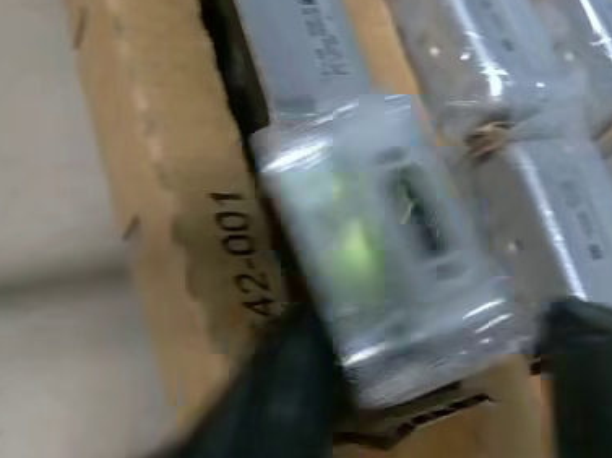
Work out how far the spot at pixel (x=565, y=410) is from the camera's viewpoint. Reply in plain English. The depth at the spot at pixel (x=565, y=410) is 7.5 cm.
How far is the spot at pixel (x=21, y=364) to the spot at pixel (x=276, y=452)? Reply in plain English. The distance of the spot at pixel (x=21, y=364) from the spot at pixel (x=276, y=452) is about 8.0 cm.
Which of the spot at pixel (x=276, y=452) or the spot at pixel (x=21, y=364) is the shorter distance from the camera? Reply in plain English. Looking at the spot at pixel (x=276, y=452) and the spot at pixel (x=21, y=364), what sits nearer the lens is the spot at pixel (x=276, y=452).
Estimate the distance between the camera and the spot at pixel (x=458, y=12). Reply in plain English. The spot at pixel (x=458, y=12) appears at a camera distance of 14.0 cm.
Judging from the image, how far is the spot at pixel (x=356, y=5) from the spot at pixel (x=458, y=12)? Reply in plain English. As the crow flies, the spot at pixel (x=356, y=5) to the spot at pixel (x=458, y=12) is 2.2 cm.
